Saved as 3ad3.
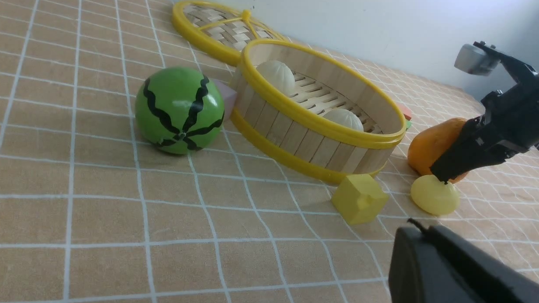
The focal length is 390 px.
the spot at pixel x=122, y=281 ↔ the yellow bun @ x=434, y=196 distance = 34.5 cm
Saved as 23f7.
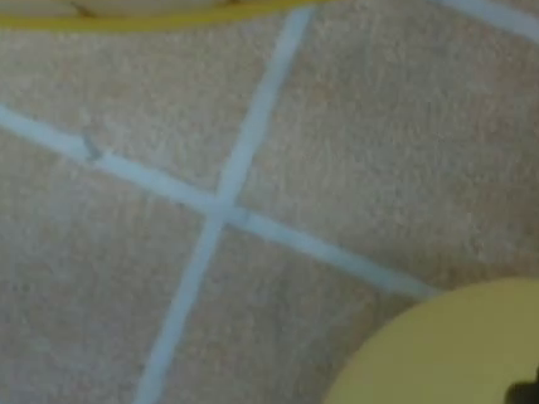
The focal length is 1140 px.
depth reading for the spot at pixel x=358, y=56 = 15.8 cm
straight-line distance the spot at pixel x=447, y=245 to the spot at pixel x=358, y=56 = 2.9 cm
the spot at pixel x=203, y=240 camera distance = 16.3 cm
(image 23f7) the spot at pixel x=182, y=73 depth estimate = 16.2 cm
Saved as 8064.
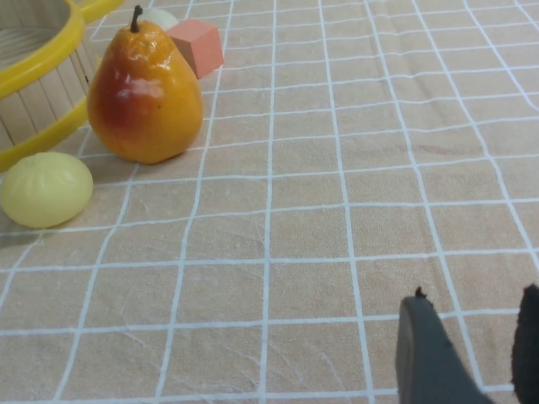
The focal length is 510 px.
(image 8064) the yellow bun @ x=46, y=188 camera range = 31.0 cm
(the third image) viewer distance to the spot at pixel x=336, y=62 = 44.7 cm
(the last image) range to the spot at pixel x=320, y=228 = 29.9 cm
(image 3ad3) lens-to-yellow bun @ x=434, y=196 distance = 44.5 cm
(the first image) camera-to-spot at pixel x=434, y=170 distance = 46.0 cm
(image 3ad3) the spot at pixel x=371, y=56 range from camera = 92.7 cm
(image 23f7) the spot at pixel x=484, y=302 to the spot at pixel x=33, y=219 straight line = 6.6 cm
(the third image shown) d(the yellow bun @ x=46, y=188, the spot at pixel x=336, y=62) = 26.3 cm
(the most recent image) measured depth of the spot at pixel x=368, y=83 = 41.6 cm
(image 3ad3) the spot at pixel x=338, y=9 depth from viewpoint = 82.1 cm
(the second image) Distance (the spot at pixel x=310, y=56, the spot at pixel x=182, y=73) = 1.8 cm
